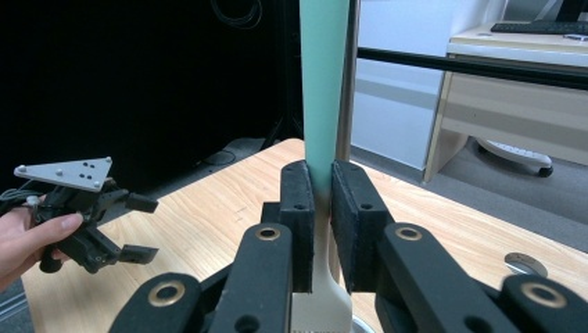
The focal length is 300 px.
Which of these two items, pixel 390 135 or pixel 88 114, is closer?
pixel 88 114

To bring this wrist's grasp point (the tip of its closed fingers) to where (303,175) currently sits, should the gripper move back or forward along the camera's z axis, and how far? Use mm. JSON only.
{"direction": "back", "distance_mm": 17}

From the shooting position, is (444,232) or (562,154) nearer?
(444,232)

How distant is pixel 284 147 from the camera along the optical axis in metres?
0.77

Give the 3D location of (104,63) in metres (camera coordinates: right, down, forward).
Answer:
(-0.710, -0.388, 1.126)

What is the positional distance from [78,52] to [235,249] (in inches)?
40.65

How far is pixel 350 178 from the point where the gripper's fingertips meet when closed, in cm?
2.3

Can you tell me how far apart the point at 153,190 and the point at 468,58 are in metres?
1.54

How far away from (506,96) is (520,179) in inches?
24.78

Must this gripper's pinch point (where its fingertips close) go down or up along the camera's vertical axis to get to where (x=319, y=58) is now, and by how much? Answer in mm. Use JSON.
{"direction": "up", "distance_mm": 35}

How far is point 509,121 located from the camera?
1269mm

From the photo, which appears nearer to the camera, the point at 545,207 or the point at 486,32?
the point at 486,32

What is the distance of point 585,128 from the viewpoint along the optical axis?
110.8 centimetres

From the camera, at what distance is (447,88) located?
4.533ft

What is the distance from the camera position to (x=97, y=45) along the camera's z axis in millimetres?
1093

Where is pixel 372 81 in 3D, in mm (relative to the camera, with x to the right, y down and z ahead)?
(422, -454, 1609)

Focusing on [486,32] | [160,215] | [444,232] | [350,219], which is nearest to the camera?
[350,219]

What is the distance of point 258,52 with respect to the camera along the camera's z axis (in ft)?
5.37

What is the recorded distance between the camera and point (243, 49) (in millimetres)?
1563

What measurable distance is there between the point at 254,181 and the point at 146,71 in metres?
0.91

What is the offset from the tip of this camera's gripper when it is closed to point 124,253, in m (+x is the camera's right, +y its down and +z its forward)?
(-0.205, 0.094, 0.235)

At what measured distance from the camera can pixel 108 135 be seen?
122.8 cm

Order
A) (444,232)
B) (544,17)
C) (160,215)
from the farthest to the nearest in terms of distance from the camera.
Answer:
(544,17) > (160,215) > (444,232)

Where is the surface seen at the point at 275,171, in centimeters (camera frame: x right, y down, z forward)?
(-4.0, 1.2, 67.2)

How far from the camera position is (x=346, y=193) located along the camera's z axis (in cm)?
8.6

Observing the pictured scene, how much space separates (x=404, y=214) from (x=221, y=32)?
50.56 inches

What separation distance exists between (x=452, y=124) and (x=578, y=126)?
0.45 meters
